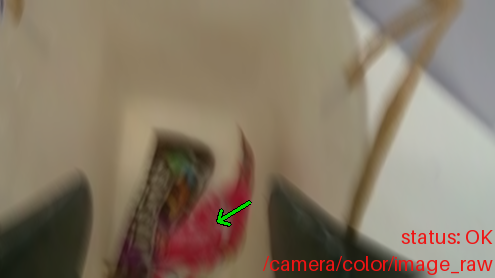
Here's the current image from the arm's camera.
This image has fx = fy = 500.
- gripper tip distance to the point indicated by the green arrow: 28 centimetres.
